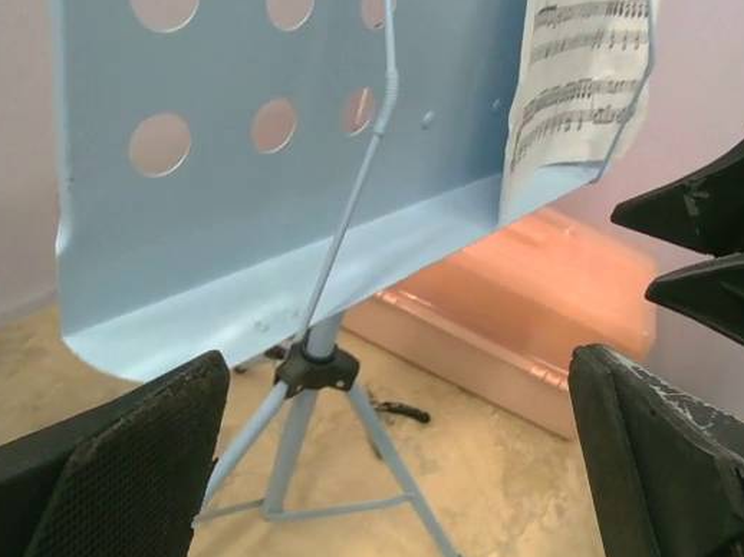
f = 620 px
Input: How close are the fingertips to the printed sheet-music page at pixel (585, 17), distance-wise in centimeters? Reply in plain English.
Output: About 29.6 cm from the printed sheet-music page at pixel (585, 17).
